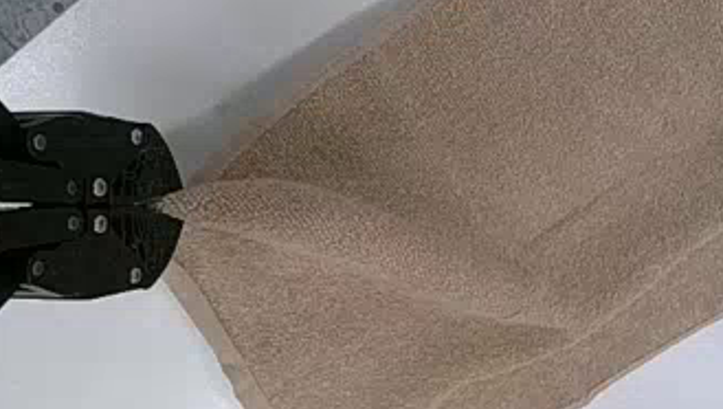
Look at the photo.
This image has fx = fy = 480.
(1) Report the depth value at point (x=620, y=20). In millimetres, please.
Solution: about 278 mm
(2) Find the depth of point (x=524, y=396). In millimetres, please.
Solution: about 334 mm
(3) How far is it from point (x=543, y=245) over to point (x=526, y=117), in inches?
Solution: about 3.3 in
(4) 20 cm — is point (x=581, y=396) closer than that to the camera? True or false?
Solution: false
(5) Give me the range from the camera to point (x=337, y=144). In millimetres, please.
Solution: about 257 mm
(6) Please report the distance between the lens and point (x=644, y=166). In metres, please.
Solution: about 0.309 m
